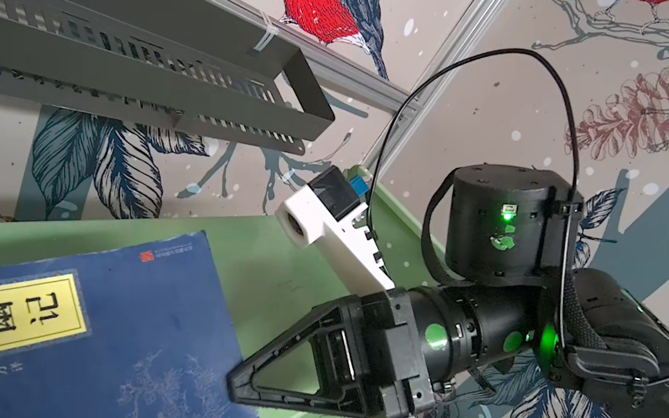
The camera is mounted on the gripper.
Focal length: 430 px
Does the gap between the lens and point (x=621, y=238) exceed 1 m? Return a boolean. False
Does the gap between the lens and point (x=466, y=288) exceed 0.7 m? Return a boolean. False
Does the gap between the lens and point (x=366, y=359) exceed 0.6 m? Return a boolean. False
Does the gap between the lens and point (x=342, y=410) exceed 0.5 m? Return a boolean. False
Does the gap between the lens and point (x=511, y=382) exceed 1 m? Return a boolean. False
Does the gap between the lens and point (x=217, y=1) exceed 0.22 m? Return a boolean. True
